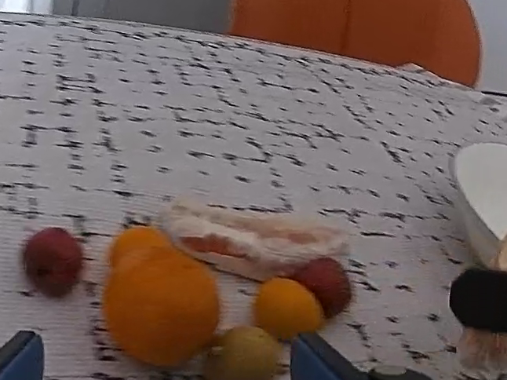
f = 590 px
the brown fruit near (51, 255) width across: 2.3 centimeters
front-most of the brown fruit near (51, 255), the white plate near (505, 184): The brown fruit
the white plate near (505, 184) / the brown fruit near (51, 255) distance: 29.9 centimeters
